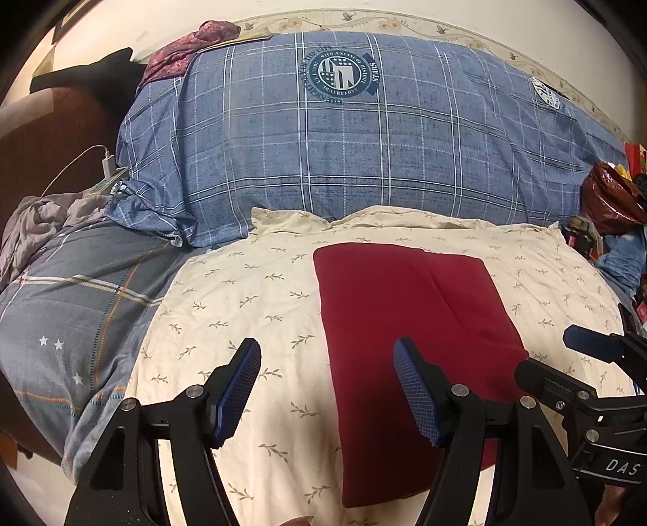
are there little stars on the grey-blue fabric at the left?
yes, there are a few small white stars on it.
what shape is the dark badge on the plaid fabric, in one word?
round
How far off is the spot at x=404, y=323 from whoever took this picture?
approximately 18.7 centimeters
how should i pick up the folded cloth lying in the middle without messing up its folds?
slide a finger under one edge and grip all the layers together before lifting gently.
